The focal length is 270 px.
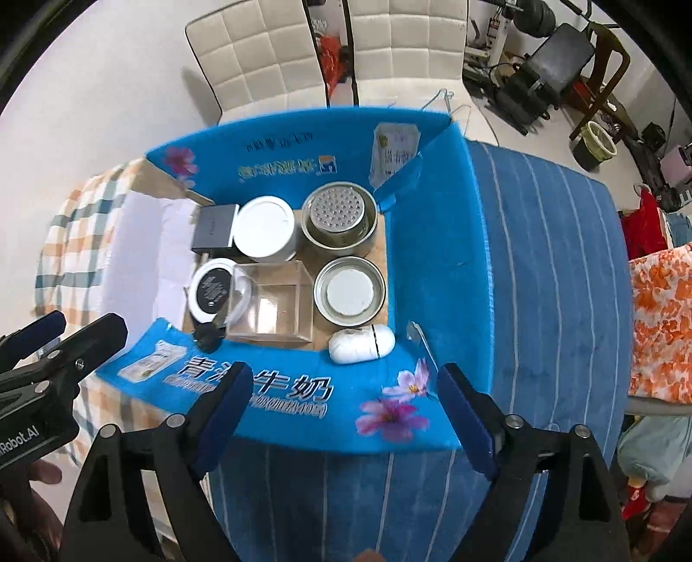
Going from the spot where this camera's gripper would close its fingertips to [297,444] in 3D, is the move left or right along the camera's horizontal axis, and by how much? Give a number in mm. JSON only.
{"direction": "left", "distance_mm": 28}

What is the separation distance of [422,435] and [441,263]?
12.3 cm

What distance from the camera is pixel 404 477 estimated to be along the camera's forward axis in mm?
227

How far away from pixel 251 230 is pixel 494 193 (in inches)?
11.06

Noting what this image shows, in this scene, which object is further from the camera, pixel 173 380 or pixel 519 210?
pixel 519 210

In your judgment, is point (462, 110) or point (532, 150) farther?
point (532, 150)

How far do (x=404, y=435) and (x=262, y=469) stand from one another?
19.8 centimetres

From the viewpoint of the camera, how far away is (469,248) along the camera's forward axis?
163 mm

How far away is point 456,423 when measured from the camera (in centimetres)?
8.9

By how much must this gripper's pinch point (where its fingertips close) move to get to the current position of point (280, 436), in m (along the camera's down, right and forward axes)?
(0.051, -0.040, 0.016)

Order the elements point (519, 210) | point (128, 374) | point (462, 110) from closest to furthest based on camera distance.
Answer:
point (128, 374) < point (519, 210) < point (462, 110)

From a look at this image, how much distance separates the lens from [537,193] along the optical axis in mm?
262

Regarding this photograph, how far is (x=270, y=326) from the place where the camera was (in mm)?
268

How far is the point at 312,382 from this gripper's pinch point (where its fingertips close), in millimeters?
92

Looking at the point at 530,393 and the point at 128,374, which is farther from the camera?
the point at 530,393

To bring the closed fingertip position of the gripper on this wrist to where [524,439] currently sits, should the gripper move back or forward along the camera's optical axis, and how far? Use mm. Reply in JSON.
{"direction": "back", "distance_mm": 70}

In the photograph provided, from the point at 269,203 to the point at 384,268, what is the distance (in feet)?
0.435

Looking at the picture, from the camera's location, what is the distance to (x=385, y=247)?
0.264 metres

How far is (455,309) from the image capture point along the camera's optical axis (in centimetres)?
17.2

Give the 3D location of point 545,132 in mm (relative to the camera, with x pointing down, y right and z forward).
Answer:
(-998, 1249, 1049)

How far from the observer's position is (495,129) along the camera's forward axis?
3.533 feet

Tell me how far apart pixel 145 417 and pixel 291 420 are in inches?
10.92

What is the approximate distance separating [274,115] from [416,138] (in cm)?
12.6

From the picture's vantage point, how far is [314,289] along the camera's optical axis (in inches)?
9.44

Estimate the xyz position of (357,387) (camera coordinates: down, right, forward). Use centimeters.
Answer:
(7.2, 1.1, 19.8)

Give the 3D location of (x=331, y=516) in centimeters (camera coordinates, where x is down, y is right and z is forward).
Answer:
(25.3, -1.3, 22.5)

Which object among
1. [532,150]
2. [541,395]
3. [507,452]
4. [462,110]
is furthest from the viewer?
[532,150]
